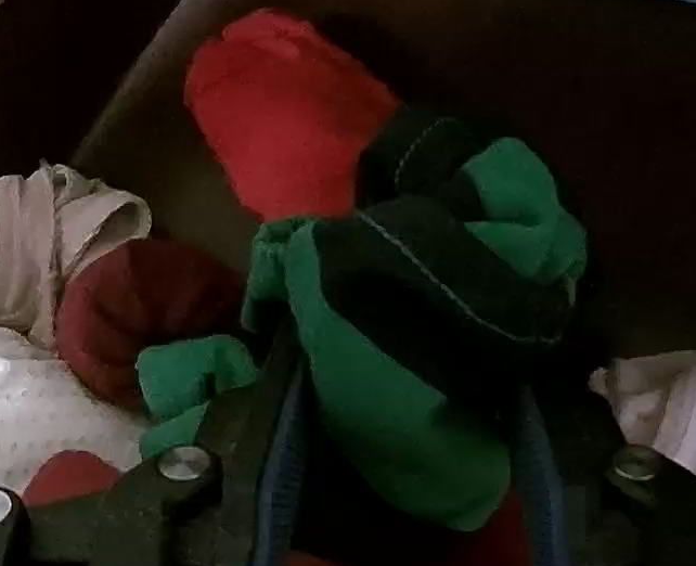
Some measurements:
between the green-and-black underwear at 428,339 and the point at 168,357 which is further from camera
The point at 168,357
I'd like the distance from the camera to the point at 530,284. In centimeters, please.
9.6 cm
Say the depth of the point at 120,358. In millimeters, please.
178 mm
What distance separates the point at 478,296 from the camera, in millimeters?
92 mm
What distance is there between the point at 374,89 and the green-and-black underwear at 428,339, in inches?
4.4 in
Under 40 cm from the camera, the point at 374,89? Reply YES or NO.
YES
